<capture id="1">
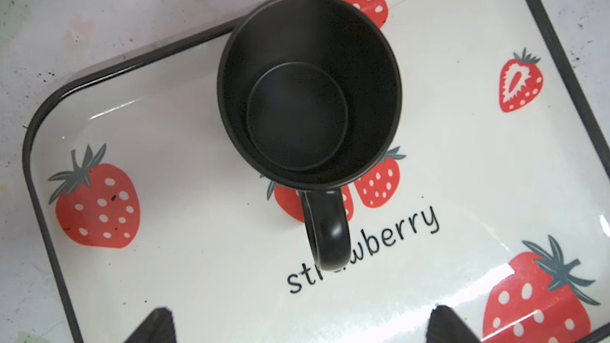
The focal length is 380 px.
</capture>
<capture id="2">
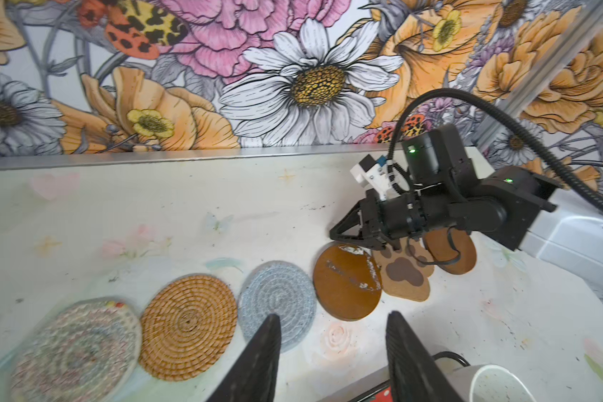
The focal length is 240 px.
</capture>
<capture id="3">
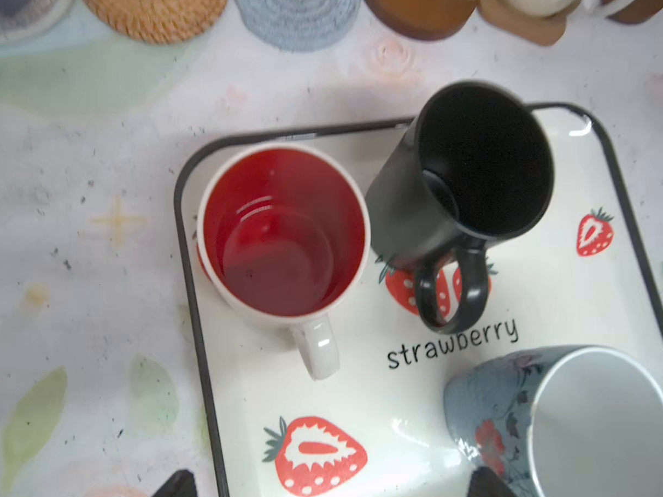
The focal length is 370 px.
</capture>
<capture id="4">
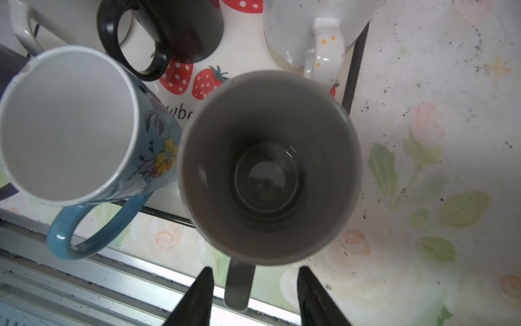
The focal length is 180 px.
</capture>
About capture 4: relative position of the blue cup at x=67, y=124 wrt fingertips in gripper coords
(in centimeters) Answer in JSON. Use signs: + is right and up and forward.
{"right_cm": -12.5, "up_cm": 6.0, "forward_cm": 6.3}
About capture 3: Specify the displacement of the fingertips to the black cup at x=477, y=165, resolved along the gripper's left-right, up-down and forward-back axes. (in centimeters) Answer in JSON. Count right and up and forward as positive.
{"right_cm": 9.8, "up_cm": 4.3, "forward_cm": 19.0}
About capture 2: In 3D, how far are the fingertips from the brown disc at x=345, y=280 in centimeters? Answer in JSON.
{"estimate_cm": 28.7}
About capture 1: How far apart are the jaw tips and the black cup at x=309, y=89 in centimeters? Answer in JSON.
{"estimate_cm": 17.3}
